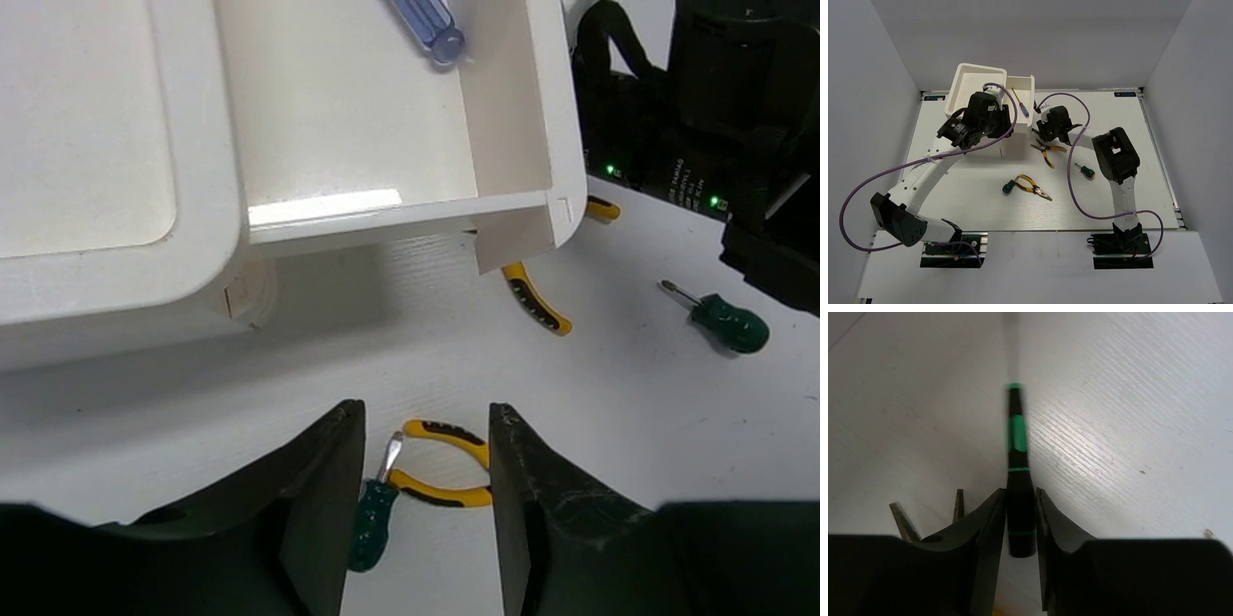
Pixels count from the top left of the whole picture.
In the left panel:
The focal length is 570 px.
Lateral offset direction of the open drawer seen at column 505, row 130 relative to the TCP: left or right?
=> right
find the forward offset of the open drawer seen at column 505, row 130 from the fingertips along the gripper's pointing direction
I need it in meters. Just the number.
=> 0.124
